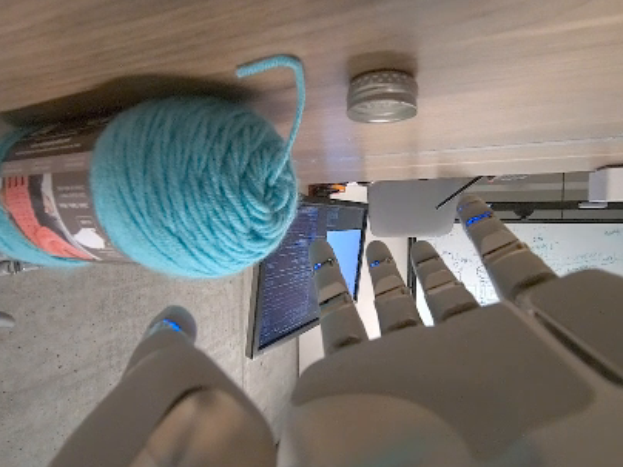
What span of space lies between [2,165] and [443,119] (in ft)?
1.00

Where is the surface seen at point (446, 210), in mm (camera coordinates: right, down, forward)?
(686, -106, 1708)

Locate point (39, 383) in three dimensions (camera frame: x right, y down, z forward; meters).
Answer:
(-0.796, 0.404, 1.022)

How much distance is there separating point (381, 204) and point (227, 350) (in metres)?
1.10

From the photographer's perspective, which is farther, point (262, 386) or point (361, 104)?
point (262, 386)

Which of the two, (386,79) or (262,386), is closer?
(386,79)

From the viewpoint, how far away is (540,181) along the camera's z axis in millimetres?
1848

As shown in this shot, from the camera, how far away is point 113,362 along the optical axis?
1.24 meters

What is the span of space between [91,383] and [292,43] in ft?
4.47

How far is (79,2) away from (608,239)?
2248mm

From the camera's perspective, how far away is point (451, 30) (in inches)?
5.26

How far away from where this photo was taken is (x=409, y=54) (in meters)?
0.15

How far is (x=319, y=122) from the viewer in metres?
0.26

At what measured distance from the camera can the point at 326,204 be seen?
1.04 meters

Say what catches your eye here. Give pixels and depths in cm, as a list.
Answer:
- small silver bottle cap [384,96]: 16.8 cm
- yarn [191,187]: 16.9 cm

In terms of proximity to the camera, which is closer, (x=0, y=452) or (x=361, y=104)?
(x=361, y=104)

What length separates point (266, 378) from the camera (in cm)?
225.0

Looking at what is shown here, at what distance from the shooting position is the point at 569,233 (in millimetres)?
1759
